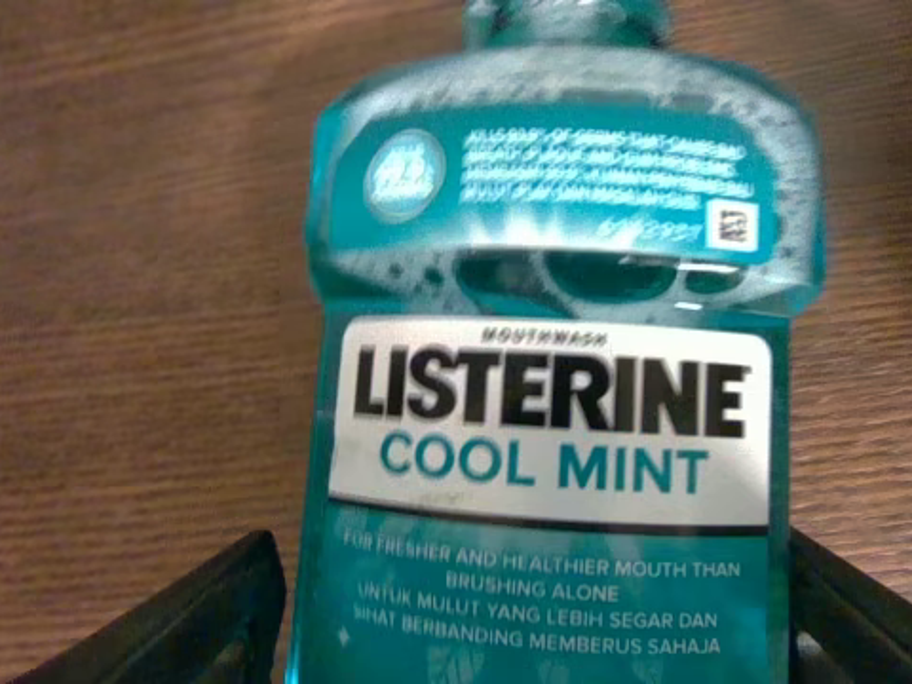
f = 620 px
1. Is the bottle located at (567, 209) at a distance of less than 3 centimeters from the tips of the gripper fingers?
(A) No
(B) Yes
A
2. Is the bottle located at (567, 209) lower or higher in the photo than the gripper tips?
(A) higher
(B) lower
A
